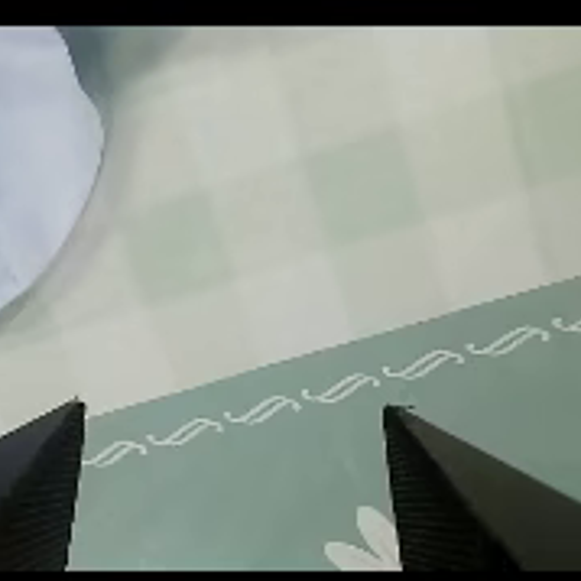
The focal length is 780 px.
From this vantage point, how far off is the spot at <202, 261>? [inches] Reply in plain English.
The distance between the lens and the spot at <202, 261> is 12.3in.
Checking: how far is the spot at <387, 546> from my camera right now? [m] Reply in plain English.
The spot at <387, 546> has a depth from the camera of 0.338m.
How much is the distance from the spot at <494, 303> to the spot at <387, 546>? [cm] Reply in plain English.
Taking depth into account, the spot at <494, 303> and the spot at <387, 546> are 11.6cm apart.
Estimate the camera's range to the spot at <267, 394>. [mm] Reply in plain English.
The spot at <267, 394> appears at a camera distance of 325mm.
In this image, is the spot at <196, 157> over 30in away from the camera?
no
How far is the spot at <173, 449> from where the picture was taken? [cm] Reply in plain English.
The estimated depth of the spot at <173, 449> from the camera is 33.2cm.
